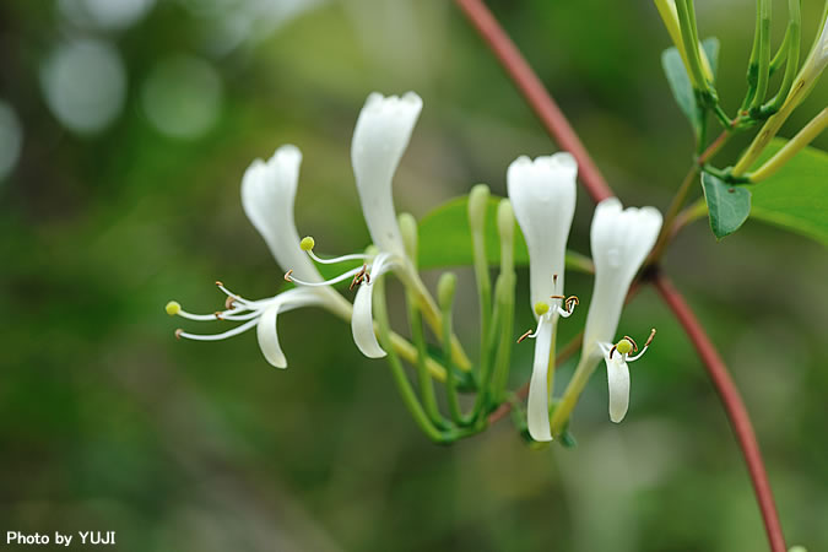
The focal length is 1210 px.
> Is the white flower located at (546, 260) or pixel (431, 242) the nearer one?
Between the white flower located at (546, 260) and pixel (431, 242), the lens is nearest to the white flower located at (546, 260).
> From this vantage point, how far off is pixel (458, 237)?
From the viewpoint of this photo, pixel (458, 237) is 21.2cm away.
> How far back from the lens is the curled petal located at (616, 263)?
The camera's distance to the curled petal located at (616, 263) comes out to 17.3cm.
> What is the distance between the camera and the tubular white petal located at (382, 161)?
The range from the camera to the tubular white petal located at (382, 161) is 18.5cm.
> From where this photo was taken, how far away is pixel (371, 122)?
The range from the camera to pixel (371, 122) is 18.3cm.
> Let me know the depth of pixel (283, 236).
Seen from the camera, pixel (283, 236) lies at a depth of 19.5cm.
